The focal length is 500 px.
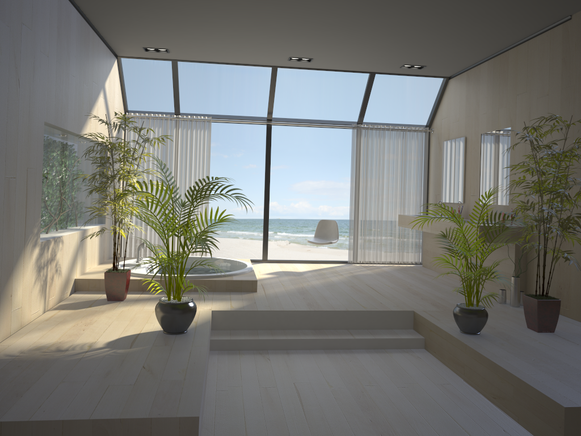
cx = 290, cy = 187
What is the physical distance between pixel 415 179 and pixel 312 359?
14.2 ft

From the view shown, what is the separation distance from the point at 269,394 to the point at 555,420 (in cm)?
165

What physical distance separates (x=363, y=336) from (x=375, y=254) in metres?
3.31

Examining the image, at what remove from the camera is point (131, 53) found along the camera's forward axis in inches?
251

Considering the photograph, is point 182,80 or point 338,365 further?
point 182,80

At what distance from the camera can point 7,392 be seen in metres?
2.53

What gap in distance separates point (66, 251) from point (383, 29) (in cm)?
381

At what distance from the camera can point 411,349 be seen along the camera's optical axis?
14.1 ft

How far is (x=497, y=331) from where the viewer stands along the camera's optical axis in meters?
3.98

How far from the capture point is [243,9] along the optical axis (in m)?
4.72

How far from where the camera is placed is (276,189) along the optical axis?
17.8 metres

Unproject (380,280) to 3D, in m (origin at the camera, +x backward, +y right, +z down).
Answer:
(-6.18, 1.11, 1.14)

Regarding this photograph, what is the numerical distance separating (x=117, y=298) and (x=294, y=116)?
13780 millimetres

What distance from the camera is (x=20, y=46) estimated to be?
139 inches

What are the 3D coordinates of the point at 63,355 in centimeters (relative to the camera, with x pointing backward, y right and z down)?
(-310, -140, 103)

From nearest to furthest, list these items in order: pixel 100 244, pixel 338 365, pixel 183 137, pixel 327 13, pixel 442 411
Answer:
pixel 442 411 < pixel 338 365 < pixel 327 13 < pixel 100 244 < pixel 183 137

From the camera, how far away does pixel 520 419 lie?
2.93m

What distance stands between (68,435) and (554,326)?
3.54 metres

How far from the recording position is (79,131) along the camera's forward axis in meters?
4.99

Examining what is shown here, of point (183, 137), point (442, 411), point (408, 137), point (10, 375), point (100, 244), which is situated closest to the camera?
point (10, 375)

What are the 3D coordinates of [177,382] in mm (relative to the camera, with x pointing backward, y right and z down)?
(-2716, -612, 1054)

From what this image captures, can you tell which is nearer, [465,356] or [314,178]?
[465,356]
